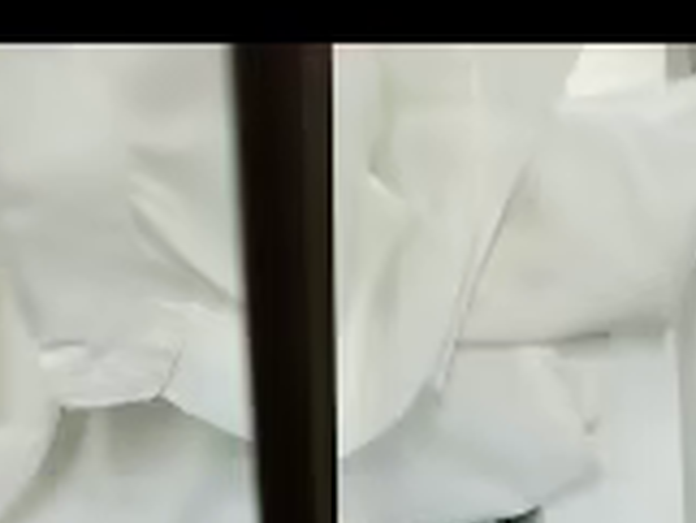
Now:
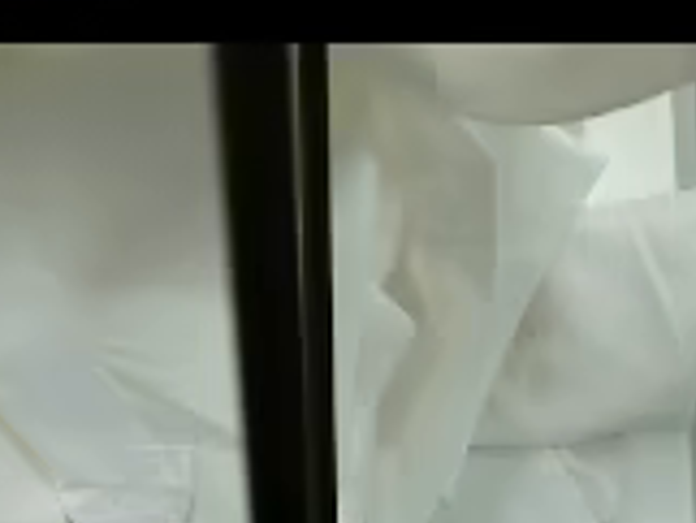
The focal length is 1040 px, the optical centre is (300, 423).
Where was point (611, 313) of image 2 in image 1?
[597, 204]
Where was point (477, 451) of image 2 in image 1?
[464, 348]
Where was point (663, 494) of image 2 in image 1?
[648, 394]
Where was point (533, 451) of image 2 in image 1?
[518, 346]
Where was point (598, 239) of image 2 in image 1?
[585, 129]
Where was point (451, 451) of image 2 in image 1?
[434, 342]
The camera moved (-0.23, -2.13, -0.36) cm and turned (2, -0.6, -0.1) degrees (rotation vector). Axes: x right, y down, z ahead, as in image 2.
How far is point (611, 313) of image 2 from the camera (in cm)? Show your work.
Same point in image 1: (597, 204)
Lens distortion: small
With the camera's turn undone = (597, 204) rotated by (-2, 0.6, 0.1) degrees = (607, 242)
Shift in y = 242 − 313 = -71 px
Pixels from centre = 242 − 423 = -181 px
Depth = (focal length × move down − pixels from centre × move ahead) / shift = (1040 × (-2.13) − (-181) × (-0.36)) / (-71) = (-2215.2 − 65.16) / (-71) = -2280.36 / (-71) = 32.1 cm
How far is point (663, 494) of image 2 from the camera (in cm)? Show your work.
Same point in image 1: (648, 394)
Lens distortion: small
With the camera's turn undone = (648, 394) rotated by (-2, 0.6, 0.1) degrees = (660, 431)
Shift in y = 431 − 494 = -63 px
Pixels from centre = 431 − 423 = 8 px
Depth = (focal length × move down − pixels from centre × move ahead) / shift = (1040 × (-2.13) − 8 × (-0.36)) / (-63) = (-2215.2 − (-2.88)) / (-63) = -2212.32 / (-63) = 35.1 cm
